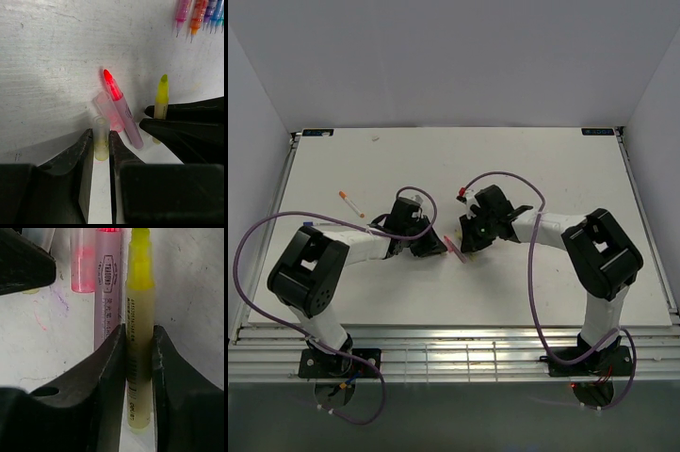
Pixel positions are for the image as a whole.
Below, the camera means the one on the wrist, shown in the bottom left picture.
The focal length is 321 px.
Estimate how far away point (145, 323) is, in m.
0.125
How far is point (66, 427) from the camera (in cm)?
4.9
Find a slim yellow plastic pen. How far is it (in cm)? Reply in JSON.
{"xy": [139, 271], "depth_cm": 11.4}
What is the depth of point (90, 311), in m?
0.163
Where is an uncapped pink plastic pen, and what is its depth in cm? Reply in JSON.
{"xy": [109, 260], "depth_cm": 14.0}
